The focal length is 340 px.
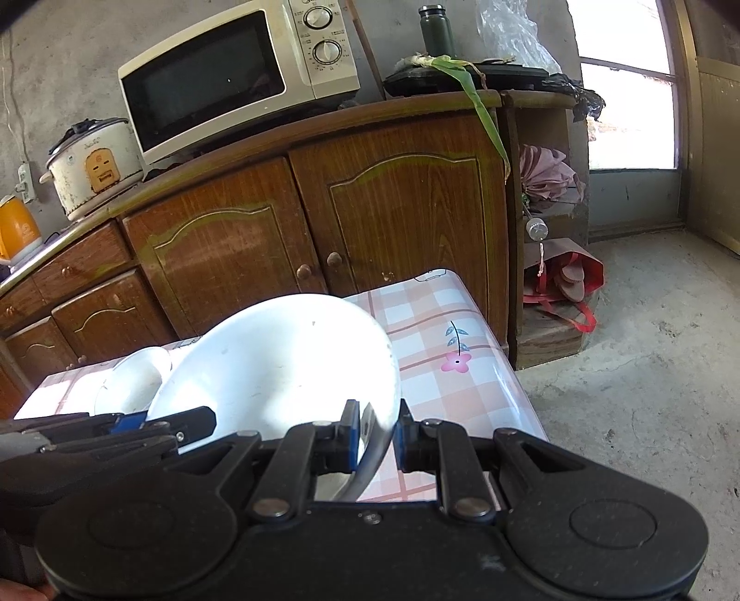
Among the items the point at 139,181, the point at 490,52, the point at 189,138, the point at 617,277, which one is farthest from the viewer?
the point at 617,277

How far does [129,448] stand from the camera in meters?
0.106

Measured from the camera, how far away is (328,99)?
54.6cm

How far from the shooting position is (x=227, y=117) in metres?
0.519

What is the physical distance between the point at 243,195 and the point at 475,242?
441 millimetres

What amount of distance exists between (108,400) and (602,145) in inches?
72.93

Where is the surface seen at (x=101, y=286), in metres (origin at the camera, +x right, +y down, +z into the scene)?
(-0.623, -0.089, 0.614)

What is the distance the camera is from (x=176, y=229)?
22.28 inches

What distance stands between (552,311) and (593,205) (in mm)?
832

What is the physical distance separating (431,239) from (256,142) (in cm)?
35.9

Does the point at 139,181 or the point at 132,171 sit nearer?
the point at 132,171

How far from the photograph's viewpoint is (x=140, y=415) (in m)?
0.166

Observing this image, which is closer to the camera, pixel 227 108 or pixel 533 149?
pixel 227 108

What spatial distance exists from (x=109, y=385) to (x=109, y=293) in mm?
413

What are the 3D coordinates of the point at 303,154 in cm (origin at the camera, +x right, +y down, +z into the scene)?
(-11.2, -28.5, 51.7)

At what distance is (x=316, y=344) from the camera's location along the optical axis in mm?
185

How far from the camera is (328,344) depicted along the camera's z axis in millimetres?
181

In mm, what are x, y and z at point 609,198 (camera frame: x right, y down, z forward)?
(1114, -593, 1249)

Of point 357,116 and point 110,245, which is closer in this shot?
point 357,116

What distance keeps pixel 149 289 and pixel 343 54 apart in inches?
24.31

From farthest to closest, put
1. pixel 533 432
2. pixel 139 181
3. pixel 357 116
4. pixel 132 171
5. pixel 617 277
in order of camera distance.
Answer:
pixel 617 277 → pixel 139 181 → pixel 132 171 → pixel 357 116 → pixel 533 432

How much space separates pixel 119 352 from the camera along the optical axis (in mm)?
718

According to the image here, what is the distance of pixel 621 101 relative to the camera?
3.298 ft
